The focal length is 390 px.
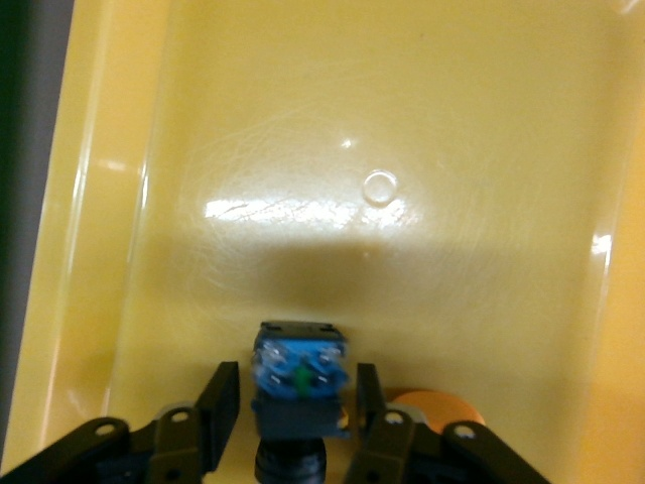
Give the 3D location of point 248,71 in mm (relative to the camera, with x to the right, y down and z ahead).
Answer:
(-35, -79, 178)

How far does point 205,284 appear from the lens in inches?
7.07

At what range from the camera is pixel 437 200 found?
17.7 cm

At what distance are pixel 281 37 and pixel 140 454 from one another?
17.1 centimetres

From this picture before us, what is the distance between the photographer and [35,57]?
0.591ft

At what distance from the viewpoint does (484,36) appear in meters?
0.18

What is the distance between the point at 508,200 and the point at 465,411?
0.312 ft

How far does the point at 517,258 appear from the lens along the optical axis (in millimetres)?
177

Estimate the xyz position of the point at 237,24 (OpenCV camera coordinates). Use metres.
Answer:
(-0.040, -0.101, 0.178)

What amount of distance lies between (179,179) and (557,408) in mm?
203

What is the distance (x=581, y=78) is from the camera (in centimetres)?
17.6

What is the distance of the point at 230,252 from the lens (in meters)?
0.18

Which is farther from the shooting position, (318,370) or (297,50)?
(297,50)

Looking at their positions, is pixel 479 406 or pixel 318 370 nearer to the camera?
pixel 318 370

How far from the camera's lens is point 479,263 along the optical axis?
0.18 metres

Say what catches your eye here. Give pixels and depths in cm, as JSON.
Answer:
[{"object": "blue-bodied button", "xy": [299, 365], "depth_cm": 14.4}, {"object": "yellow tray", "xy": [383, 121], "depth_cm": 17.7}]

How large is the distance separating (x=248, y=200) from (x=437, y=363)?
11.5cm
